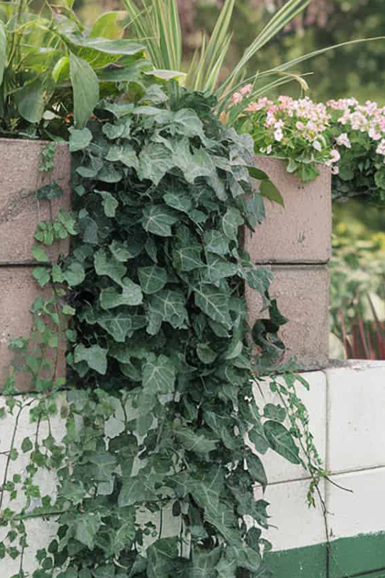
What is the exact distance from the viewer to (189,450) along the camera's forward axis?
223cm

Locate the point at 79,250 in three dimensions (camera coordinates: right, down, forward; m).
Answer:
(-0.20, -0.07, 2.17)

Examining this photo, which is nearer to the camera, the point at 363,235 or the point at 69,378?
the point at 69,378

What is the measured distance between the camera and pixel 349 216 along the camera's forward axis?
1713 centimetres

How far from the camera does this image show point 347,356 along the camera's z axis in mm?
3632

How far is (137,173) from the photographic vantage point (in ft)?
6.97

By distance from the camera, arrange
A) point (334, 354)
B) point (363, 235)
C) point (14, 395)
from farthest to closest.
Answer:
point (363, 235), point (334, 354), point (14, 395)

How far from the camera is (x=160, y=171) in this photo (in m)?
2.10

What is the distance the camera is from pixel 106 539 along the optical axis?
82.8 inches

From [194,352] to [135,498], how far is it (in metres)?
0.29

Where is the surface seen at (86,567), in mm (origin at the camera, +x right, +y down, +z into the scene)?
(-186, 487, 2106)

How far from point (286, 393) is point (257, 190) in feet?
1.35

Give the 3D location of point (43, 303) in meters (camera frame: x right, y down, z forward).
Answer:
(-0.26, 0.03, 2.16)

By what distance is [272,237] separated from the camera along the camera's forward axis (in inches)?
102

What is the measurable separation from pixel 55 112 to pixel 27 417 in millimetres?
599

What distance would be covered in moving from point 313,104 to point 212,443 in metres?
0.90

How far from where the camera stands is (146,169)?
6.92 feet

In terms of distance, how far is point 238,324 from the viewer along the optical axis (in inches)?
88.0

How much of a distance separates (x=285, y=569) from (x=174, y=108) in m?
0.97

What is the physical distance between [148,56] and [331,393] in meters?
0.80

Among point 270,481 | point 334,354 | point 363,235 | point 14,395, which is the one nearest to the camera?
point 14,395

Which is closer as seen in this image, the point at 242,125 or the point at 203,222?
the point at 203,222
